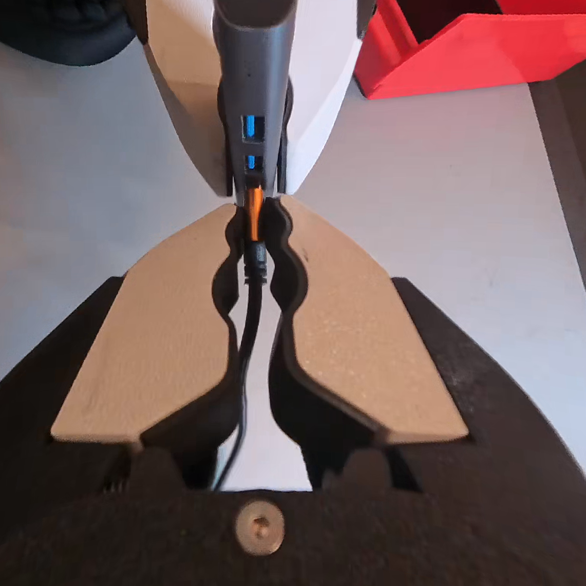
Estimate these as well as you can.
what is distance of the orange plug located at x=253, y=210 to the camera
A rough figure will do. Around 12 centimetres.
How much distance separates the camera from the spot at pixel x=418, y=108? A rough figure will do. It's 36 centimetres away.
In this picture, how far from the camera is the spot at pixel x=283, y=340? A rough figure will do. I'd say 8 centimetres.
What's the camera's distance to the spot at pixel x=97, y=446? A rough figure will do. It's about 6 centimetres away.
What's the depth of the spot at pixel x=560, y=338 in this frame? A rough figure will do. I'd say 36 centimetres.
